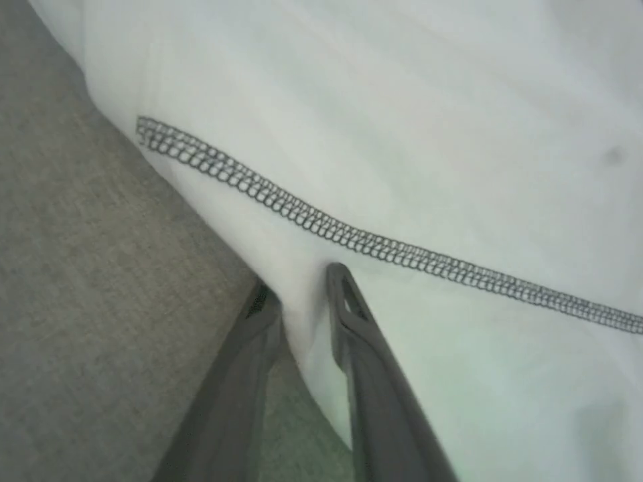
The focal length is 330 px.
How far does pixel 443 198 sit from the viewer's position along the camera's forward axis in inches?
4.88

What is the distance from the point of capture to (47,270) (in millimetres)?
74

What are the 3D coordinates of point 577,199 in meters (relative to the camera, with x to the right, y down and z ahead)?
(0.109, -0.018, 0.147)

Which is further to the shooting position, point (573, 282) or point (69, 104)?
point (573, 282)

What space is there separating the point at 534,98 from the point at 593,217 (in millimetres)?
58

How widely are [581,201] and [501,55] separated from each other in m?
0.07

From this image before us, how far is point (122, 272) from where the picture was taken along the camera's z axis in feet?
0.26

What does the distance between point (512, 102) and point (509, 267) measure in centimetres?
6.7

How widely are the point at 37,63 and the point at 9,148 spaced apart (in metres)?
0.03

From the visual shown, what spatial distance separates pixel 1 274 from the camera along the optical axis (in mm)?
69

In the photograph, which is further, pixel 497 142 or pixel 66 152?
pixel 497 142

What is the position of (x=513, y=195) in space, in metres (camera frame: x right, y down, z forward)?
(0.076, -0.018, 0.137)

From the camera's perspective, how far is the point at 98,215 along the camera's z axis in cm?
8.1

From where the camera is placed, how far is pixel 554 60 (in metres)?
0.14

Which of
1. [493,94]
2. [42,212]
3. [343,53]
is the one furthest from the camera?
[493,94]

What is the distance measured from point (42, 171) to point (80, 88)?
0.03 meters

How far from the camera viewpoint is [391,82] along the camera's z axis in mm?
120

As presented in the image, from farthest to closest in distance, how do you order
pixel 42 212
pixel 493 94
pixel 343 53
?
pixel 493 94, pixel 343 53, pixel 42 212

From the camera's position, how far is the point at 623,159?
157 mm

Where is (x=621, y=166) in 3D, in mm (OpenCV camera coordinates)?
(136, -34, 156)

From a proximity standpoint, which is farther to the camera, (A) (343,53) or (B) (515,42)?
(B) (515,42)

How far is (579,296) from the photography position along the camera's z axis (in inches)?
5.74

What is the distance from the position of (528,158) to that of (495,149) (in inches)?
0.64
